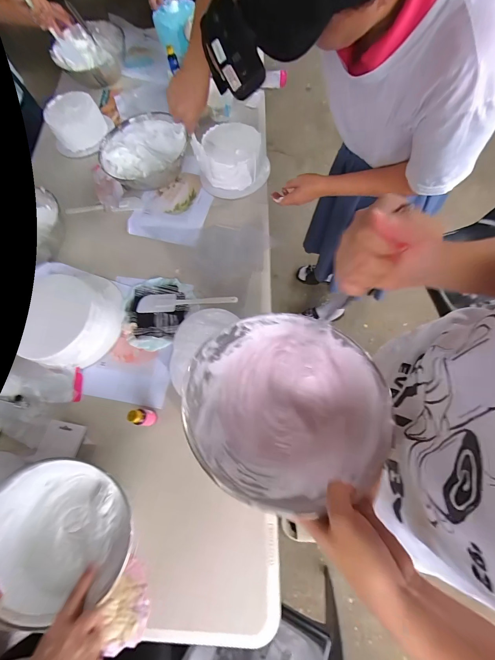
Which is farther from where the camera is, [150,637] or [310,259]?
[310,259]

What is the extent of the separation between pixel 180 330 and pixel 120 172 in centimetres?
52.8

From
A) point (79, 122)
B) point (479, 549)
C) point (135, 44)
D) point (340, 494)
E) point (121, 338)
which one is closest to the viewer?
point (479, 549)

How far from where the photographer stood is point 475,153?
467mm

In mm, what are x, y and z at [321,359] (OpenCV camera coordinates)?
(103, 41, 407)

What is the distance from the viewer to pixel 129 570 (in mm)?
525

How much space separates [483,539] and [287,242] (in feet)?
4.30

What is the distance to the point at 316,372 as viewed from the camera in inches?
15.57

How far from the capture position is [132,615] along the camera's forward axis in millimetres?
505

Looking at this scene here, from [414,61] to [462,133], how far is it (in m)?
0.12

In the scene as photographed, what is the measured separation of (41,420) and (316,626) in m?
0.84

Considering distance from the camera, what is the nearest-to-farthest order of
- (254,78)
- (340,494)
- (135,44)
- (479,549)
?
(479,549) → (340,494) → (254,78) → (135,44)

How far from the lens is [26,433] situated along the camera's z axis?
63.2 cm

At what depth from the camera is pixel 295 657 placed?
714 mm

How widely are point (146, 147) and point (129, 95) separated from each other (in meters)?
0.32

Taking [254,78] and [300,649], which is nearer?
[254,78]

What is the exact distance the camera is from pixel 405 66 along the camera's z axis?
406 mm

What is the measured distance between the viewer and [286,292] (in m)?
1.55

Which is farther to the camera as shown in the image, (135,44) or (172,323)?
(135,44)

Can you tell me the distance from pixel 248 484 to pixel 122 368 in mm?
446

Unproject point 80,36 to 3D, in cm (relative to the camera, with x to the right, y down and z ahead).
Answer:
(-56.0, -98.4, 98.5)

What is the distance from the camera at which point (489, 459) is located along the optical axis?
0.21 metres

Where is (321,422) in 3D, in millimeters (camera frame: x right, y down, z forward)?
(102, 127, 403)
